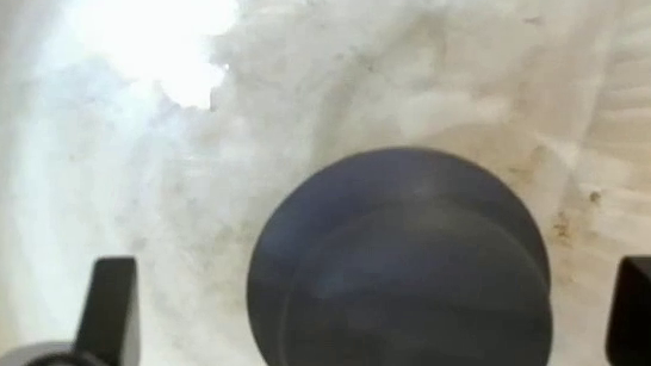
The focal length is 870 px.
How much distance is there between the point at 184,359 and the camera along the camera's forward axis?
30.0 centimetres

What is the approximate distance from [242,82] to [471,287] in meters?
0.128

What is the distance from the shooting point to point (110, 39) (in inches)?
10.57

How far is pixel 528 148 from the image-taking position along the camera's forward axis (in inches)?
11.60

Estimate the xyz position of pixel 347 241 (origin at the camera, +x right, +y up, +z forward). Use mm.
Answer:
(4, -11, 173)

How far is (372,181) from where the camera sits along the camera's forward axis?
0.181 m

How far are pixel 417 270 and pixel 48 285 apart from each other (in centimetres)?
16.0

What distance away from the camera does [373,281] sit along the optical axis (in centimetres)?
17.2

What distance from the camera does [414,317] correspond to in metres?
0.173

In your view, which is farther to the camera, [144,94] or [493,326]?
[144,94]

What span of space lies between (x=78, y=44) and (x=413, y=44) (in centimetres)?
10.5

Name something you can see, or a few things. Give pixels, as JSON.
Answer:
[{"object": "round translucent glass lid", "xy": [425, 76]}]

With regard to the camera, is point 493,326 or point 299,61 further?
point 299,61

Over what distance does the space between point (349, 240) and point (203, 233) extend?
0.412ft

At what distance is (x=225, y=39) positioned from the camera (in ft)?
0.896

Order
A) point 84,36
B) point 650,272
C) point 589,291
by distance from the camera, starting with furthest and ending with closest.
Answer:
point 589,291
point 84,36
point 650,272

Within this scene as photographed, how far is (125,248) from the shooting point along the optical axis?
0.942 ft

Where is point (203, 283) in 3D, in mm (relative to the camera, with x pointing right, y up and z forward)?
(-42, -34, 294)
